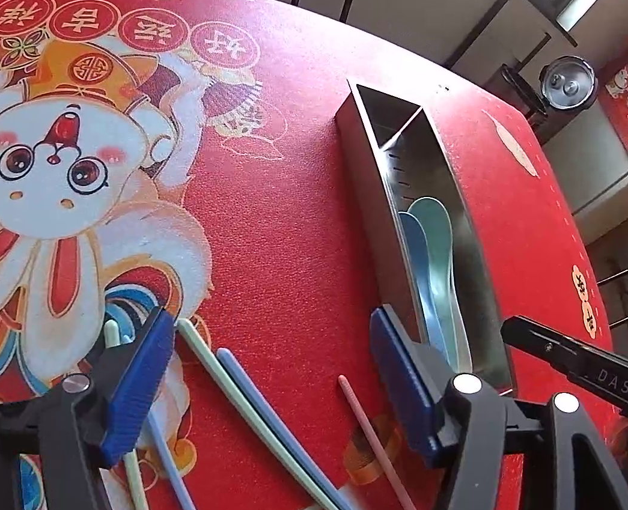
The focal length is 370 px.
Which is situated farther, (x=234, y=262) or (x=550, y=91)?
(x=550, y=91)

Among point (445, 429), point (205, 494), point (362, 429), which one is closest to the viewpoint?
point (445, 429)

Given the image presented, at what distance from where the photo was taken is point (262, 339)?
21.5 cm

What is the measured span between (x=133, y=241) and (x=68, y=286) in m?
0.048

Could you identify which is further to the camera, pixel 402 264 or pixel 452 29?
pixel 452 29

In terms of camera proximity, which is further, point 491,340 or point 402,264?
point 491,340

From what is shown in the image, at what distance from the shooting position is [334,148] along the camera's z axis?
314 millimetres

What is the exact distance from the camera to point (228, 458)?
0.578ft

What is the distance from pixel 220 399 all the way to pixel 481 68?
66.30 inches

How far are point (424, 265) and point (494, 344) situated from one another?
86 mm

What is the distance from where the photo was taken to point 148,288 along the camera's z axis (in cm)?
19.4

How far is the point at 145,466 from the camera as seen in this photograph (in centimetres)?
15.4

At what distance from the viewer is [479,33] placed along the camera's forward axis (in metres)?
1.189

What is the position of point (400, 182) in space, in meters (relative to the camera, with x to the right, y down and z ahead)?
(0.082, -0.066, 0.336)

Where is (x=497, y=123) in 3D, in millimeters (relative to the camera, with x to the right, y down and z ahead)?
(315, -209, 538)

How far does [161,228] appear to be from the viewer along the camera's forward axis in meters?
0.212

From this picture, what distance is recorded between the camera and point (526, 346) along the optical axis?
0.203 meters

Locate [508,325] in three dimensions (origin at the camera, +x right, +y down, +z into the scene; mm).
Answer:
(130, 49, 219)

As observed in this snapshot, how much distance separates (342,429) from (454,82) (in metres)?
0.536

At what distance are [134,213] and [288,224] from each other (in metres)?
0.105

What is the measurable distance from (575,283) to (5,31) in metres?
0.752

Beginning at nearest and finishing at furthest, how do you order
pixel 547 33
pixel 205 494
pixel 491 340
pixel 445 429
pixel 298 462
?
pixel 445 429 → pixel 205 494 → pixel 298 462 → pixel 491 340 → pixel 547 33

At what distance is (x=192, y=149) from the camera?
246 mm
